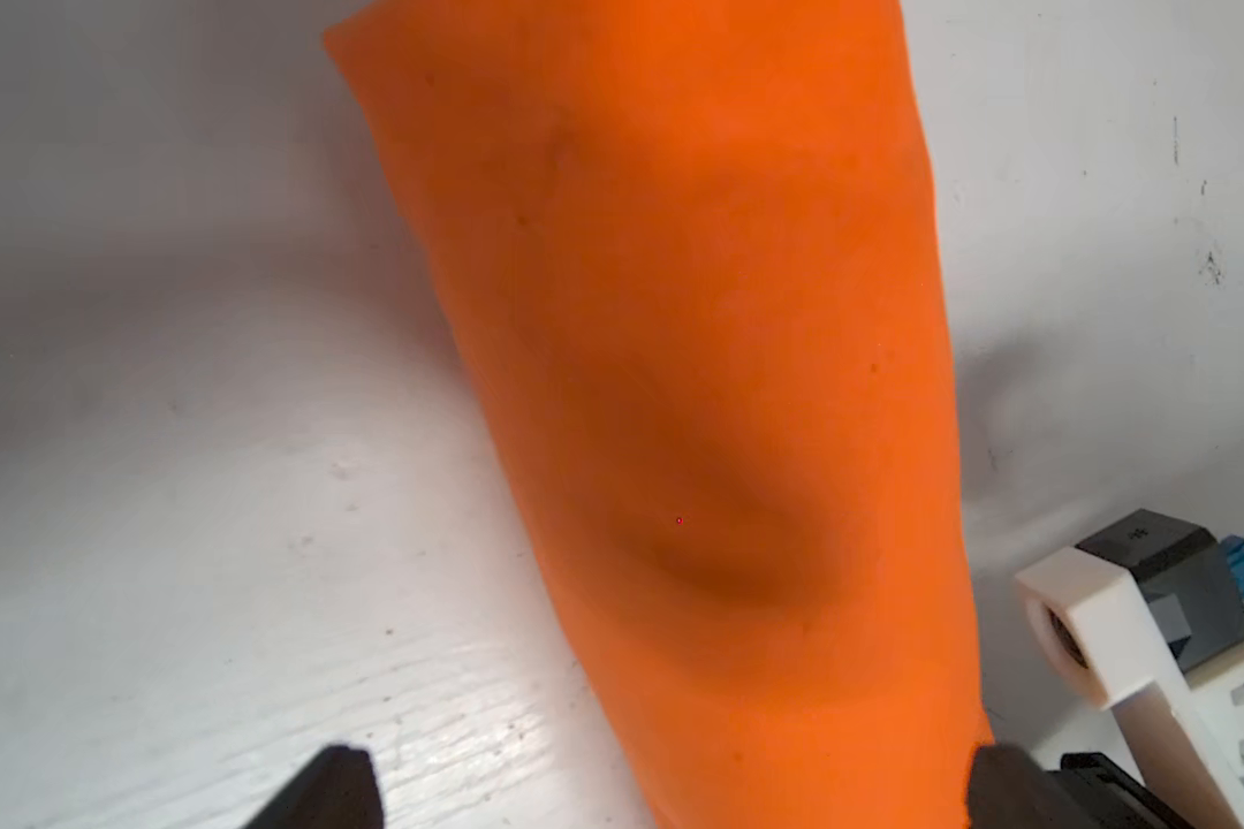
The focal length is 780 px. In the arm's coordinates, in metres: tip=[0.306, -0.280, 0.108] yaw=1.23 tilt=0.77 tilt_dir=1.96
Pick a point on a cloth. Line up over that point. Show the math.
Cloth: pixel (635, 88)
Spot straight below the gripper: (435, 591)
Offset right in the image ≈ -0.003 m
Offset up in the image ≈ 0.081 m
Image right, in the arm's axes = (cos(yaw), sin(yaw)) = (cos(1.23), sin(1.23)) = (0.334, 0.942)
Image up, in the arm's axes = (-sin(yaw), cos(yaw)) = (-0.942, 0.334)
Move = offset right × image right + offset up × image up = -0.003 × (0.334, 0.942) + 0.081 × (-0.942, 0.334) = (-0.077, 0.024) m
Target = tip + move = (0.306, -0.280) + (-0.077, 0.024) = (0.229, -0.256) m
Distance to move = √((-0.077)² + 0.024²) = 0.081 m
Lined up to begin with (within 0.02 m)? 0.081 ≥ 0.02, so no
